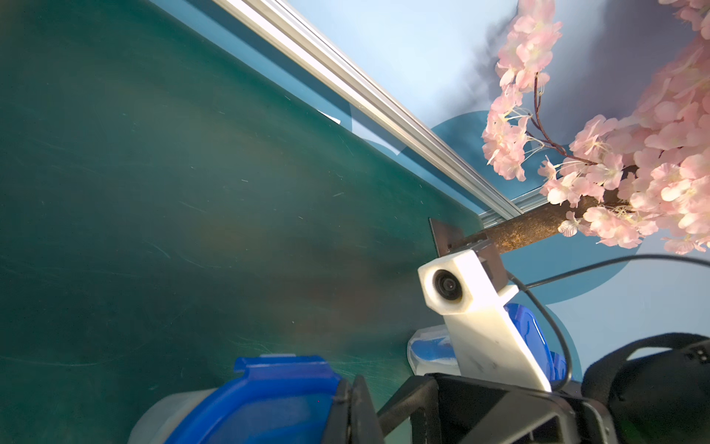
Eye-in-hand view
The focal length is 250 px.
- the spot at pixel 327,147 distance from viewpoint: 12.5 inches.
- the spot at pixel 507,81 distance from viewpoint: 13.5 inches.
- the spot at pixel 507,216 distance from viewpoint: 25.4 inches.
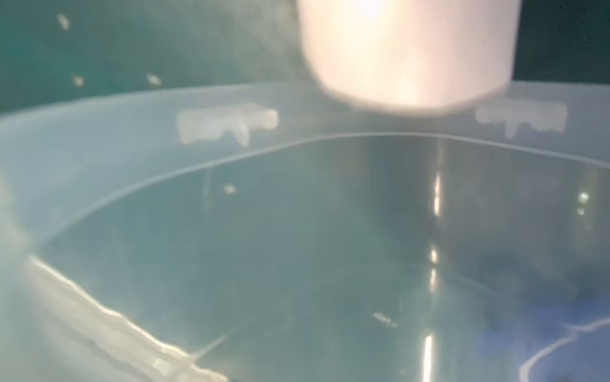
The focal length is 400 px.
- the spot at pixel 78,90 distance from viewpoint: 5.1 inches.
- the spot at pixel 229,3 distance from viewpoint: 3.7 inches.
- the spot at pixel 216,13 distance from viewpoint: 3.9 inches.
